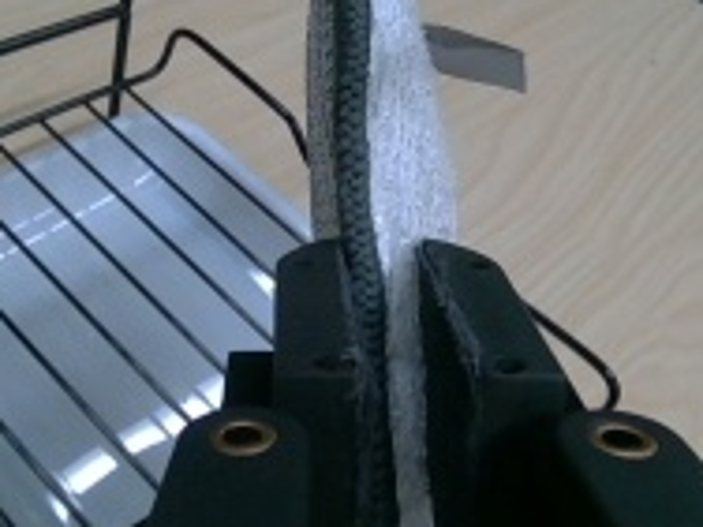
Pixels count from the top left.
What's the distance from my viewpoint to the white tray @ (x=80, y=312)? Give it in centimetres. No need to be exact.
Around 24 cm.
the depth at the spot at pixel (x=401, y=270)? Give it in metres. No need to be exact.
Around 0.11 m.
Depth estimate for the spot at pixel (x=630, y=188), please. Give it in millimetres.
Around 390 mm.
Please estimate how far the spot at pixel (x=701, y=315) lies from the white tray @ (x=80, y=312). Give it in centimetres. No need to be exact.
Around 25 cm.
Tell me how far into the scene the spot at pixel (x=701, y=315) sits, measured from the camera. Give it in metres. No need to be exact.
Around 0.35 m.
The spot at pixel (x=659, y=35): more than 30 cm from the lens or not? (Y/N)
Y.
